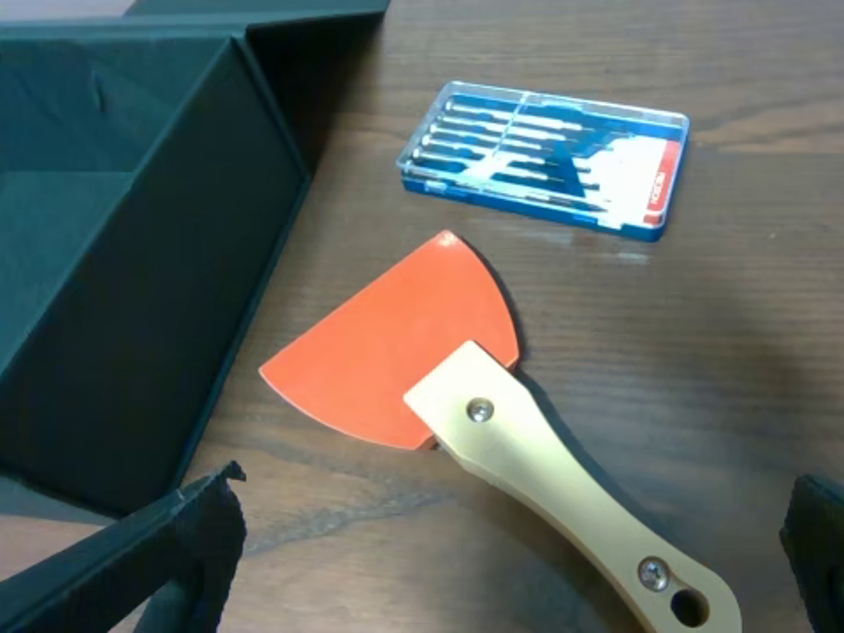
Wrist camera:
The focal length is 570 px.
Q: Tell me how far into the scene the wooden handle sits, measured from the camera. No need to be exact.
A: 21 cm
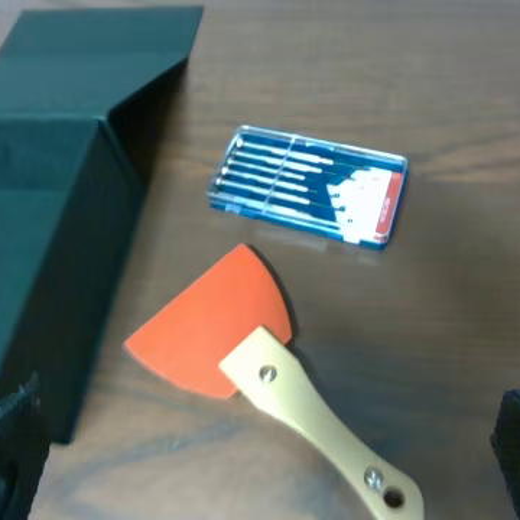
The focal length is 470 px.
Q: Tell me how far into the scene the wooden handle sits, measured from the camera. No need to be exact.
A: 27 cm
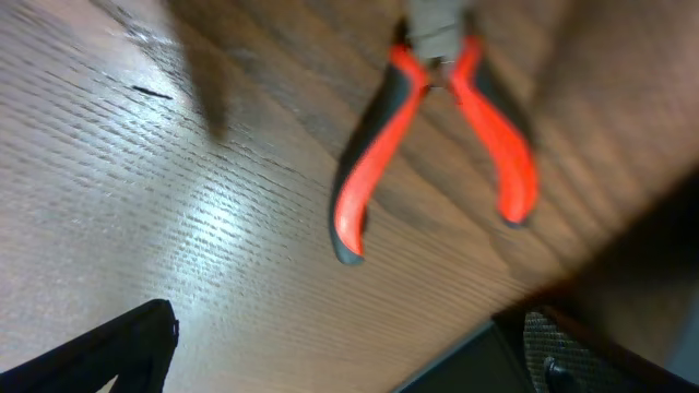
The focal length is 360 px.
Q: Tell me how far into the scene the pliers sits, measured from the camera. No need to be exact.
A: 10 cm
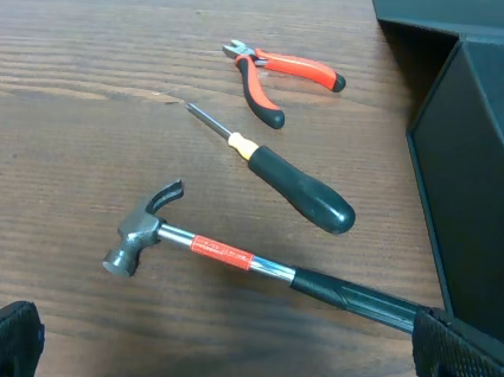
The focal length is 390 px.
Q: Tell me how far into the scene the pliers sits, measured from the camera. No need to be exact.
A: 32 cm
